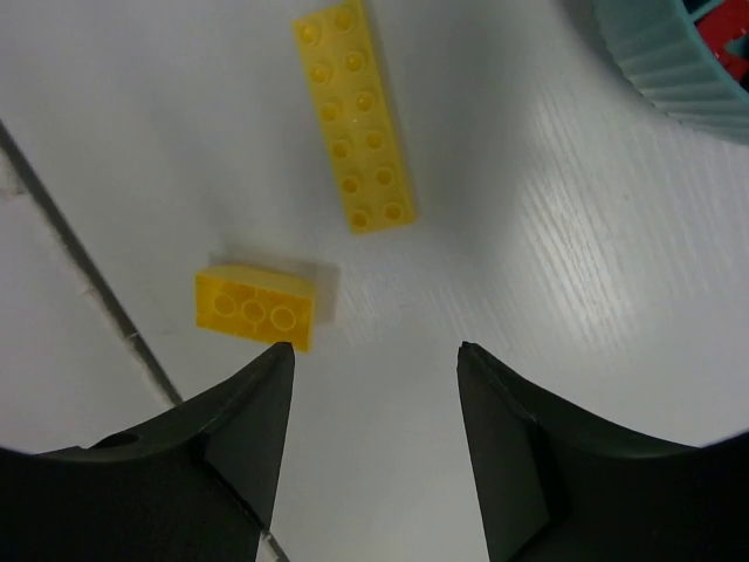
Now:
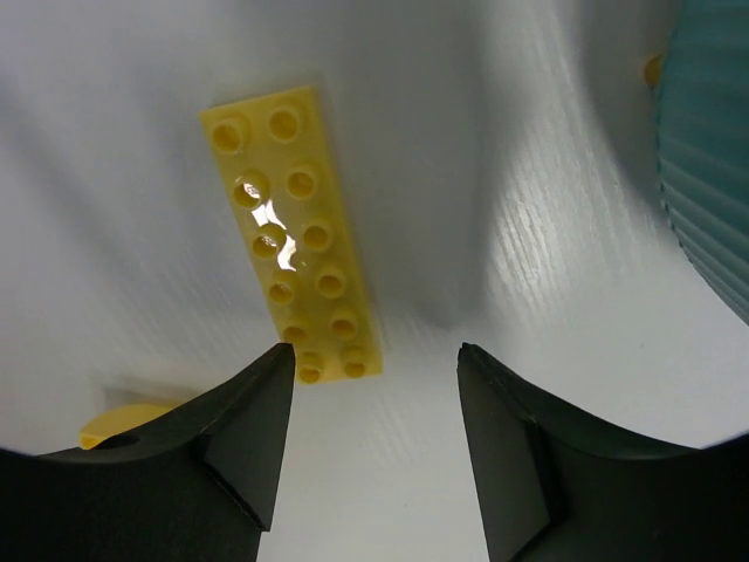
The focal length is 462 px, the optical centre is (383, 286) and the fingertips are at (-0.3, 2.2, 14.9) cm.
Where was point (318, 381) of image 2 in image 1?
[365, 226]
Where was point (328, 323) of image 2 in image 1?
[373, 175]
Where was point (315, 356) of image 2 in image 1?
[364, 205]
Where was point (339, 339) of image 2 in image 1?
[382, 187]
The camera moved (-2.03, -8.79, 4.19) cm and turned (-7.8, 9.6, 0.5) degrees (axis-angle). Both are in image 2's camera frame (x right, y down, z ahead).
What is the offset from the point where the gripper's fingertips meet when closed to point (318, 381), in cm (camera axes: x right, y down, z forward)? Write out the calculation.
Same point in image 1: (365, 226)
Lens distortion: small
With the camera's turn undone = (365, 226) rotated by (7.8, -9.6, -0.5) degrees = (284, 159)
Shift in y = 159 - 381 = -222 px
Pixels from centre = 159 - 286 = -127 px
Depth = (focal length × move down - pixels from centre × move ahead) / shift = (462 × (-8.79) - (-127) × 4.19) / (-222) = (-4060.98 - (-532.13)) / (-222) = -3528.85 / (-222) = 15.9 cm
Right of the camera = (x - centre x) × depth / focal length = (318 - 383) × 15.9 / 462 = -2.2 cm
Down from the camera = (y - centre y) × depth / focal length = (381 - 286) × 15.9 / 462 = 3.3 cm
From the fingertips = (right, down, depth) - fingertips = (-2.2, 3.3, 15.9) - (-0.3, 2.2, 14.9) = (-1.9, 1.1, 1.0) cm
If I closed now, would that point be between the fingertips? maybe
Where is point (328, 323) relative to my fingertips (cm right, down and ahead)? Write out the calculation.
Same point in image 1: (373, 175)
Lens distortion: small
With the camera's turn undone = (373, 175) rotated by (7.8, -9.6, -0.5) degrees = (291, 103)
Shift in y = 103 - 323 = -220 px
Pixels from centre = 103 - 286 = -183 px
Depth = (focal length × move down - pixels from centre × move ahead) / shift = (462 × (-8.79) - (-183) × 4.19) / (-220) = (-4060.98 - (-766.77)) / (-220) = -3294.21 / (-220) = 15.0 cm
Right of the camera = (x - centre x) × depth / focal length = (328 - 383) × 15.0 / 462 = -1.8 cm
Down from the camera = (y - centre y) × depth / focal length = (323 - 286) × 15.0 / 462 = 1.2 cm
From the fingertips = (right, down, depth) - fingertips = (-1.8, 1.2, 15.0) - (-0.3, 2.2, 14.9) = (-1.5, -1.0, 0.1) cm
If I closed now, would that point be between the fingertips? maybe
